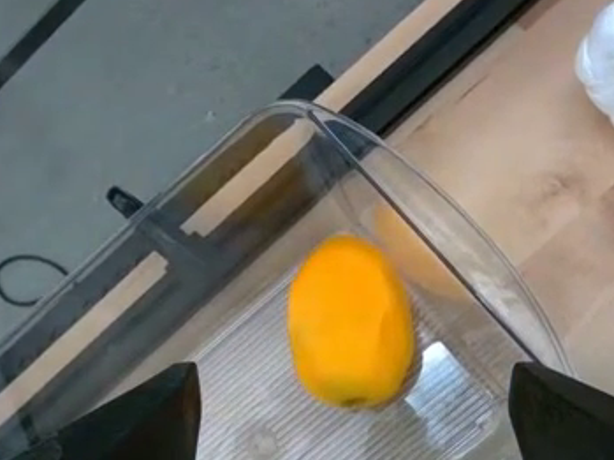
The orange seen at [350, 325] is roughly 5.1 cm across.
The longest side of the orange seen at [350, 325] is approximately 7.2 cm.
